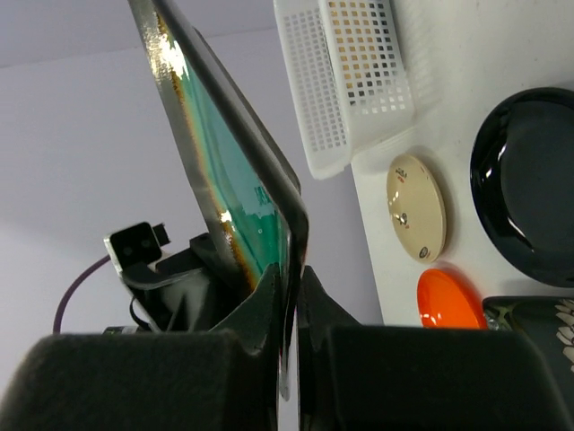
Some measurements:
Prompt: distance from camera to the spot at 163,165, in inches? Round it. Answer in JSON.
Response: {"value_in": 29}

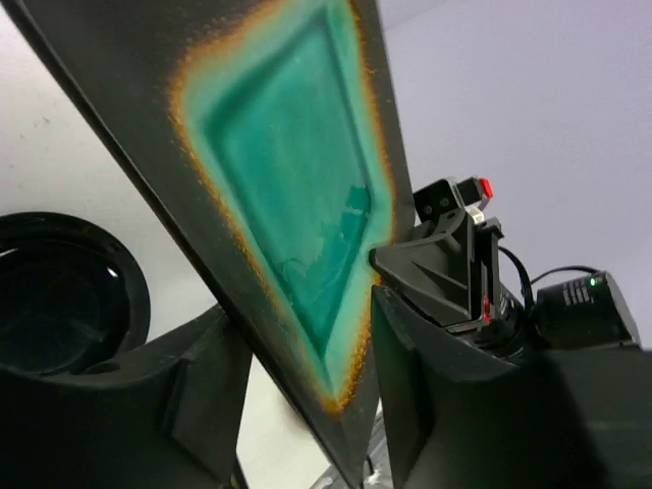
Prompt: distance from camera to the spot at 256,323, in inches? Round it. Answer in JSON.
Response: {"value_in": 5}

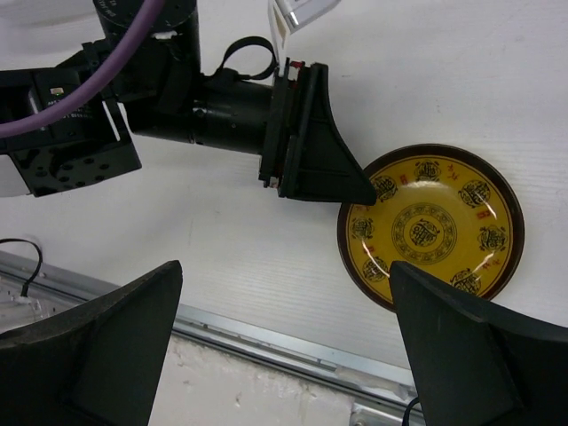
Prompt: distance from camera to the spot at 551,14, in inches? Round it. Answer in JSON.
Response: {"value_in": 11}

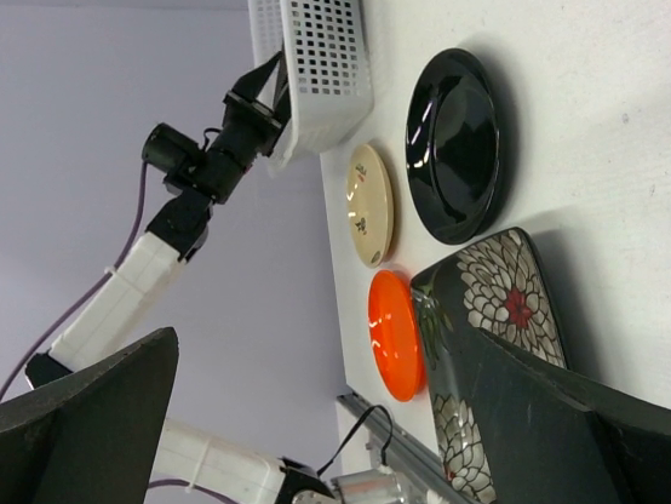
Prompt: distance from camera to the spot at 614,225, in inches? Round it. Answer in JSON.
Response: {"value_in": 10}

